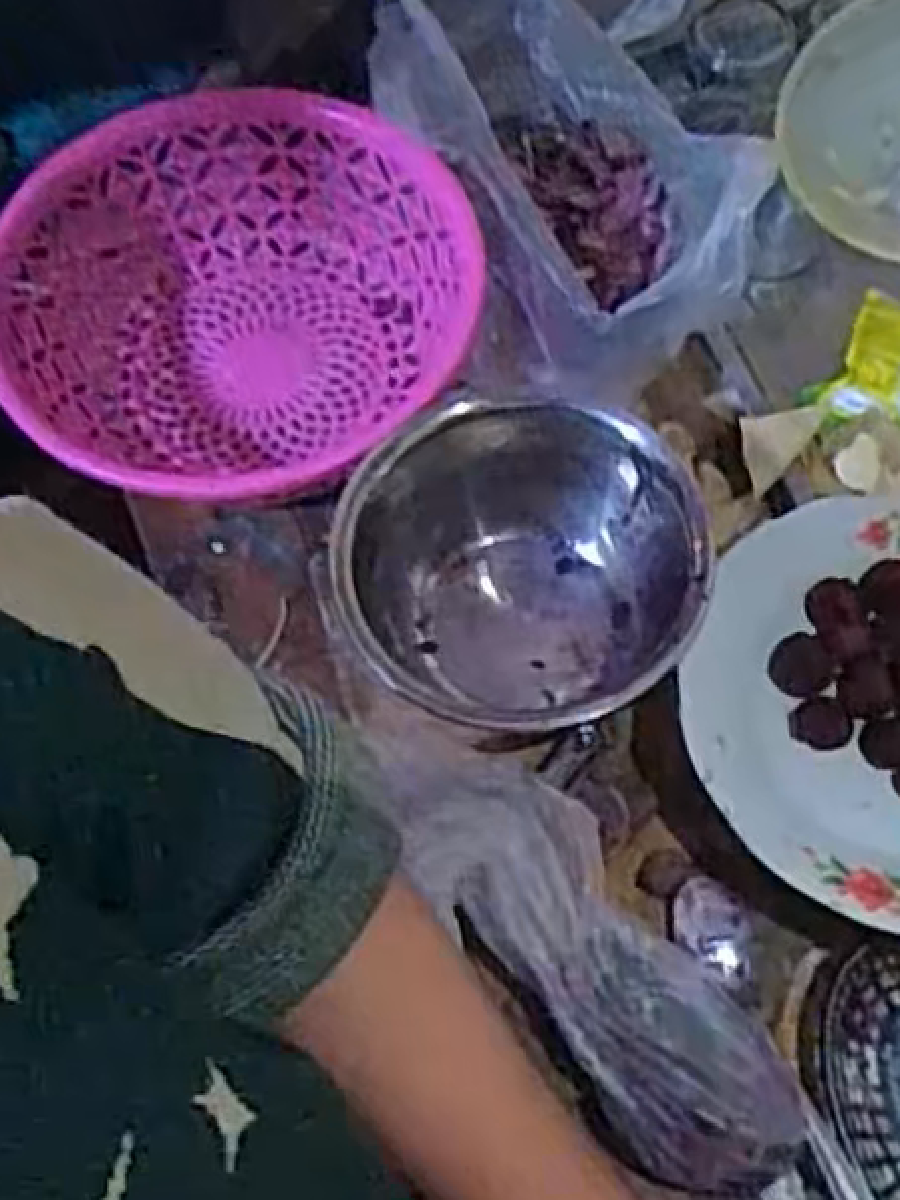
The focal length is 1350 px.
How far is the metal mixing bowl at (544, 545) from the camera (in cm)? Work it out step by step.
Edges: (325, 565), (715, 565)
Real span ≈ 19.4 cm
Span in the image = 715 - 325 = 390 px
Depth = focal length * real span / span in the image = 1350 * 19.4 / 390 = 67.2 cm
